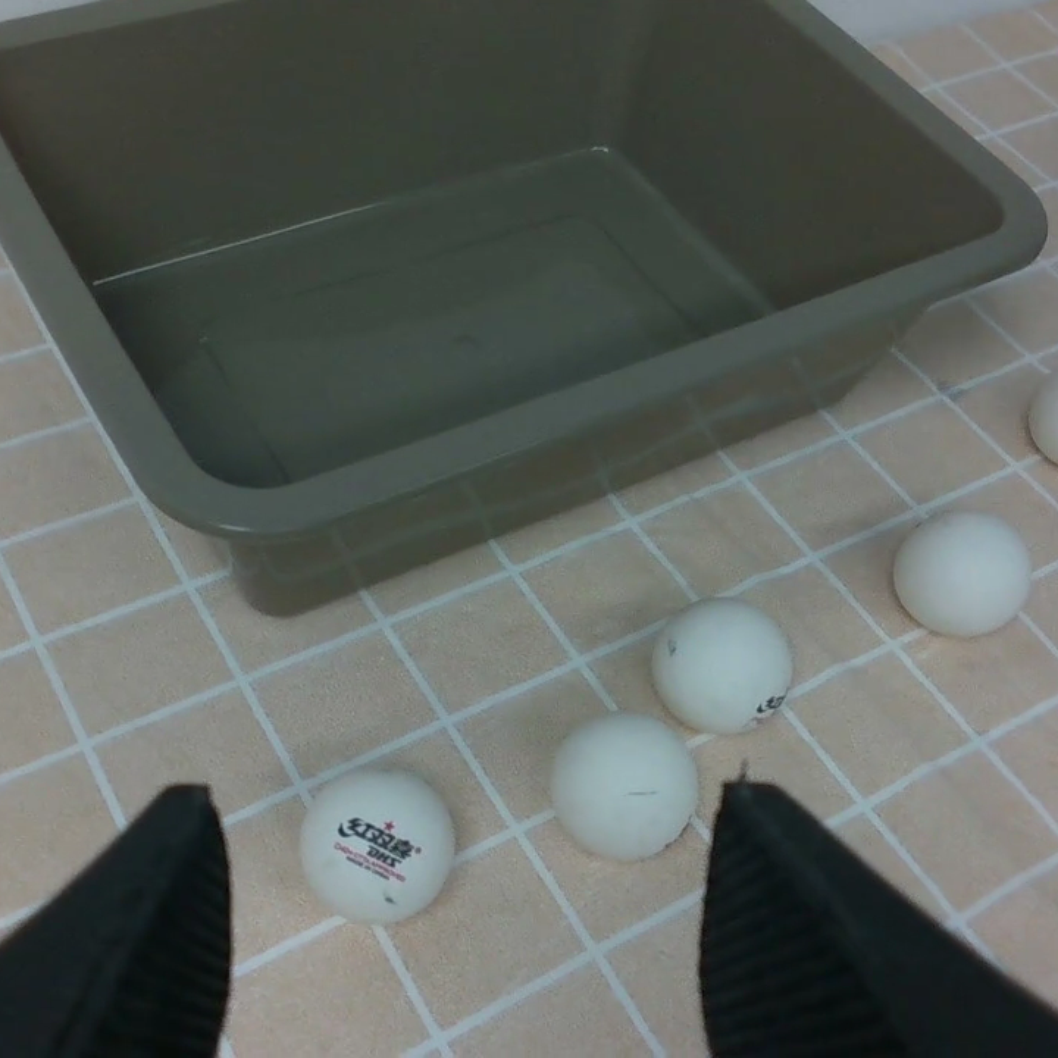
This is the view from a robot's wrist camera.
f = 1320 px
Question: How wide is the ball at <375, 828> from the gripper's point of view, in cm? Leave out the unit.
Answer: 4

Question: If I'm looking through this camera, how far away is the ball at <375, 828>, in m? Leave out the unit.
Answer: 0.32

